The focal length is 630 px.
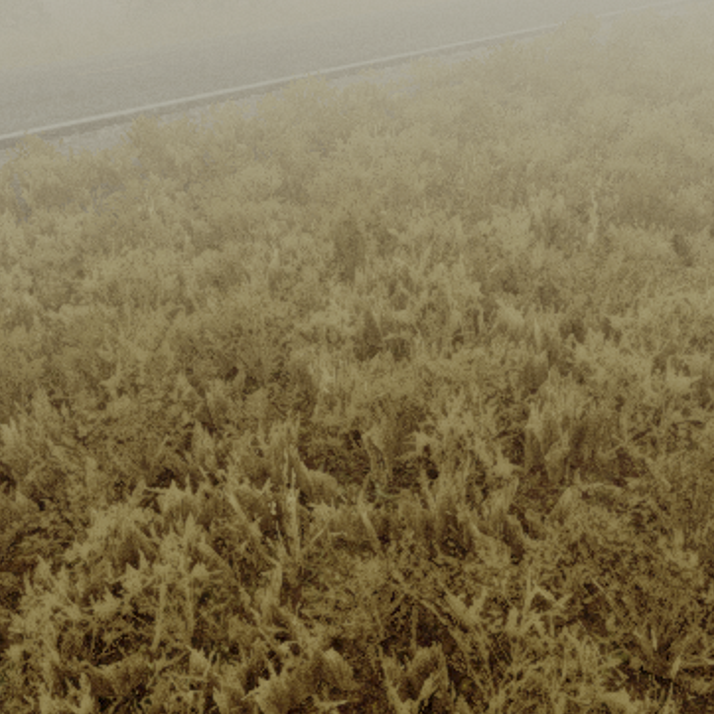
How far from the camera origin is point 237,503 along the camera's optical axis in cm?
278

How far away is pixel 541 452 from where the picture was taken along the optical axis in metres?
3.36

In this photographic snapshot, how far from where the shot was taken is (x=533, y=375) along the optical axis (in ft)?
12.5

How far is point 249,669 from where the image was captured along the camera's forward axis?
2.48 m

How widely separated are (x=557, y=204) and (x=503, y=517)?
10.8ft

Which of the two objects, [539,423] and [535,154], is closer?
[539,423]

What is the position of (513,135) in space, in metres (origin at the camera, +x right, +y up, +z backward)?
(1.67, 2.38, -6.51)

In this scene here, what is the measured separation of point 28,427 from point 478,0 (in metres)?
20.5

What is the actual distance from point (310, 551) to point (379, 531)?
1.09 ft

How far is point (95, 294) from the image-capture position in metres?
4.90

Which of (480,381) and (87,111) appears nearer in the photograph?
(480,381)

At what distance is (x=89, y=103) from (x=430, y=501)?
9809 mm

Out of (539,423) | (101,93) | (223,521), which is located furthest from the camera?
(101,93)

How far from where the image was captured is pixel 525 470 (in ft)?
10.9

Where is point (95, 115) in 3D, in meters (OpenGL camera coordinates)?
(-4.05, 3.76, -9.41)

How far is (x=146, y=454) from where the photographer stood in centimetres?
332

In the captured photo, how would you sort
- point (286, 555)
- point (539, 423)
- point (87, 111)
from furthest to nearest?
point (87, 111) > point (539, 423) > point (286, 555)

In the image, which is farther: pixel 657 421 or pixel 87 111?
pixel 87 111

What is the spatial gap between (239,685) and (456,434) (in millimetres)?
1331

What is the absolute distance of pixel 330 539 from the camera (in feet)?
9.62

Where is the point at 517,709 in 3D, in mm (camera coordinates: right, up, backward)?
(523, -1131, -2200)

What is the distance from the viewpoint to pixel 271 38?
1471 cm

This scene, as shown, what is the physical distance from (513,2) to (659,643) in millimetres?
19418
